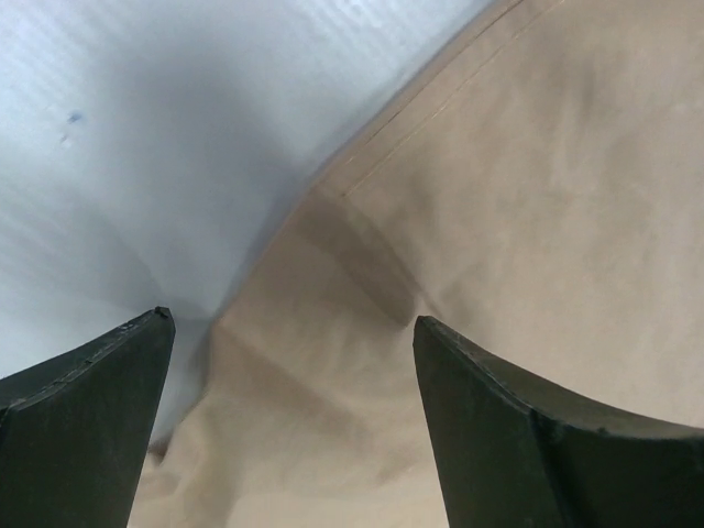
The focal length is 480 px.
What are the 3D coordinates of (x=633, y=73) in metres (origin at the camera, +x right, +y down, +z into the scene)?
(0.079, -0.054, 0.143)

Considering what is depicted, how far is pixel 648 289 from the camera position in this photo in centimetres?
18.7

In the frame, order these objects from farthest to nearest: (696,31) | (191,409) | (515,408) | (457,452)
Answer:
(191,409) → (696,31) → (457,452) → (515,408)

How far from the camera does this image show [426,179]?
146 millimetres

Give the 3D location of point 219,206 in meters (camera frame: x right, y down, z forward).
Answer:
(-0.039, -0.017, 0.136)

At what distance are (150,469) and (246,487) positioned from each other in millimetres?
43

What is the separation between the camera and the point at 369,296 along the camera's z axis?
0.163m

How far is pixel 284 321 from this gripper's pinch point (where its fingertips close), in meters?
0.014

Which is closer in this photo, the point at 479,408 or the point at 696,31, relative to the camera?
the point at 479,408

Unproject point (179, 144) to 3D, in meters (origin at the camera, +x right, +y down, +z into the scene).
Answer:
(-0.047, -0.032, 0.125)

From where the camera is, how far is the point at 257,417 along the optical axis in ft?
0.595

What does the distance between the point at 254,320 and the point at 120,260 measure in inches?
1.85

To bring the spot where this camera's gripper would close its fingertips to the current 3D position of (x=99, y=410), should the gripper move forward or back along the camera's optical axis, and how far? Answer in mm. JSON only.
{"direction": "back", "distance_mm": 52}

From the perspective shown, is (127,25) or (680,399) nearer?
(127,25)

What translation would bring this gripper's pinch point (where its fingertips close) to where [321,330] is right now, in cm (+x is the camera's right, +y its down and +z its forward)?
(0.9, 0.4, 1.8)

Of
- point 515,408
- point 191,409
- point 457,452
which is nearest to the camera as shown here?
point 515,408

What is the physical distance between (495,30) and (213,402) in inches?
5.91

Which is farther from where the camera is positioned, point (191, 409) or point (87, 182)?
point (191, 409)

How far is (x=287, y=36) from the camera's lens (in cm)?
11.8

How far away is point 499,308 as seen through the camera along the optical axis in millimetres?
177

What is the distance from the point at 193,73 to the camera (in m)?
0.117

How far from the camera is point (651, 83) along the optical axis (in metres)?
0.146

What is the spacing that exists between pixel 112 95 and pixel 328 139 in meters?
0.057

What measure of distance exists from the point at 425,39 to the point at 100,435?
4.84 inches

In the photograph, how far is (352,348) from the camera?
0.173m

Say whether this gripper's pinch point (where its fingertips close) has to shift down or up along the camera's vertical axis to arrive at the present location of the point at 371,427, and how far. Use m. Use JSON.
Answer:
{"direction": "down", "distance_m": 0.048}

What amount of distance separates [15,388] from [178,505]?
0.139m
